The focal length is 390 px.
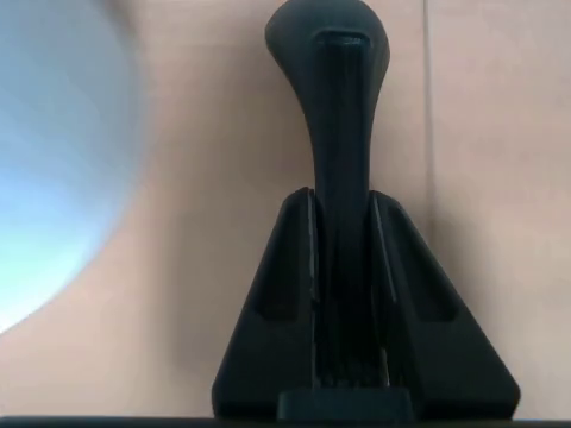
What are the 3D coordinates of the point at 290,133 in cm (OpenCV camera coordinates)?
(0.3, -3.8, 18.1)

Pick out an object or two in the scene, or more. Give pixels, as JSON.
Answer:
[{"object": "handle", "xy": [332, 96]}]

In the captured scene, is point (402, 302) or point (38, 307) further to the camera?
point (38, 307)

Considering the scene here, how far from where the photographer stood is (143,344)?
15.8 centimetres

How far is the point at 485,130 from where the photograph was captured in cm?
17.5

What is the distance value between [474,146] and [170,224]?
0.141 m

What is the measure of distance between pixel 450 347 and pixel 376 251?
36 mm

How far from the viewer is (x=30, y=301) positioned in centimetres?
16.3

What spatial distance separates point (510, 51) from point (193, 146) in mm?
165

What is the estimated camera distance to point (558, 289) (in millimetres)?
149

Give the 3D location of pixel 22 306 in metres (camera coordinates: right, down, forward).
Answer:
(-0.106, 0.037, 0.164)

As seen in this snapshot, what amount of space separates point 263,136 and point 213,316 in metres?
0.084

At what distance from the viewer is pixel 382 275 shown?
0.317 feet

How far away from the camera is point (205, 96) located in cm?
19.1

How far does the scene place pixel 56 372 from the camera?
159mm

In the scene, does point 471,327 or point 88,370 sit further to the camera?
point 88,370

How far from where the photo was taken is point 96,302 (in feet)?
0.541
